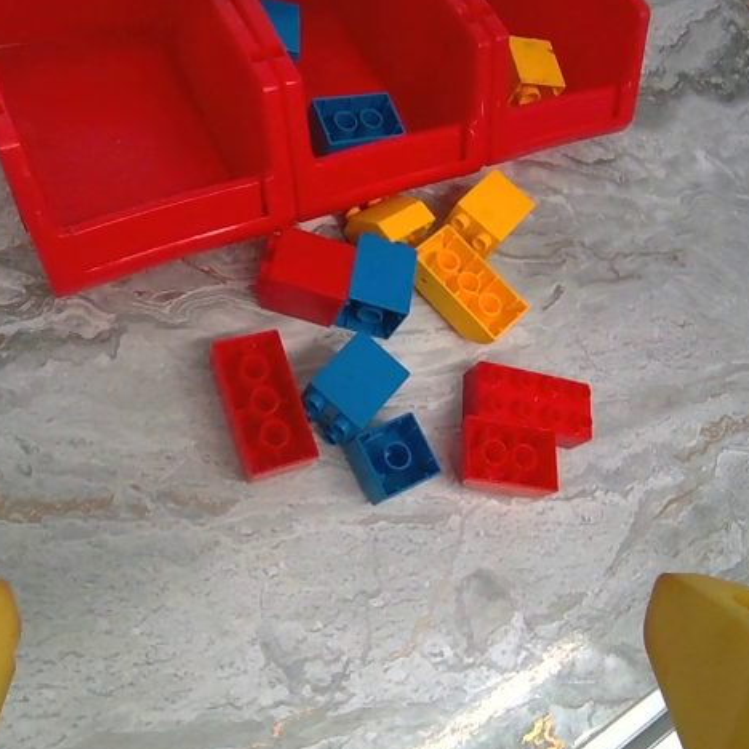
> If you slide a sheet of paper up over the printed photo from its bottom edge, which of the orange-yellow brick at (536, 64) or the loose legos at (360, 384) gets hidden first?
The loose legos
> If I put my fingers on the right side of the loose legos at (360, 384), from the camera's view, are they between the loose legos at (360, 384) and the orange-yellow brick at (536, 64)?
Yes
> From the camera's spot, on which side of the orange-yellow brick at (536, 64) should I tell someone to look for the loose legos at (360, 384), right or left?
Left
